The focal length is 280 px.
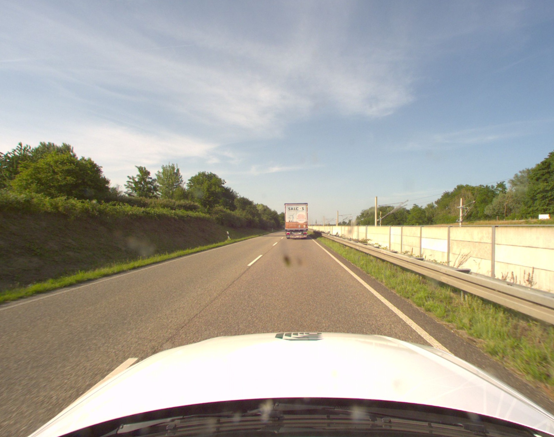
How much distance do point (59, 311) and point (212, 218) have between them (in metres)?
37.6

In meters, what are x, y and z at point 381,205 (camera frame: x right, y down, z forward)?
(15.72, -1.96, 41.61)

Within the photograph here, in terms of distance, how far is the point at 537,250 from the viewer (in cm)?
1310

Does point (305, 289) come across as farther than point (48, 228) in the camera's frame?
No

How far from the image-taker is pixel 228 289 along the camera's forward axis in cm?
689

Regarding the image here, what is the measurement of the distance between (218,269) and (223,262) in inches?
74.4

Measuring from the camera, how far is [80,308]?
5.54 meters

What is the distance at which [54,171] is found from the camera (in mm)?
29669

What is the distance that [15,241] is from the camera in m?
10.9

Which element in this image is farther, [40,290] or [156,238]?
[156,238]

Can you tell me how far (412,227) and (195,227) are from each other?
22552 mm

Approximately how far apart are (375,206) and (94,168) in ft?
121

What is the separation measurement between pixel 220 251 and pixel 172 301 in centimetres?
1130

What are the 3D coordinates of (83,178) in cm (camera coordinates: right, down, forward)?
(-1927, -393, 2997)

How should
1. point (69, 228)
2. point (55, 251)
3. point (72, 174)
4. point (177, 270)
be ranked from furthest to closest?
point (72, 174), point (69, 228), point (55, 251), point (177, 270)

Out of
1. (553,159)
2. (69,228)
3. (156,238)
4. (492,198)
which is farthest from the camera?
(492,198)

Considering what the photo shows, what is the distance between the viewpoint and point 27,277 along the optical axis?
31.1 feet

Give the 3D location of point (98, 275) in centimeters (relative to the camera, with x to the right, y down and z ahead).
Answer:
(-541, 172, 903)

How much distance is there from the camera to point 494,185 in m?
76.1

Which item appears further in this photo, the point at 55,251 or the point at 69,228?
the point at 69,228

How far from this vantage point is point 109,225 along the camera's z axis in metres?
17.6

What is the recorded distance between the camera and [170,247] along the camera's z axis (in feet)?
67.1

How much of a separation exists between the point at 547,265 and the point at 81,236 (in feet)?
72.6
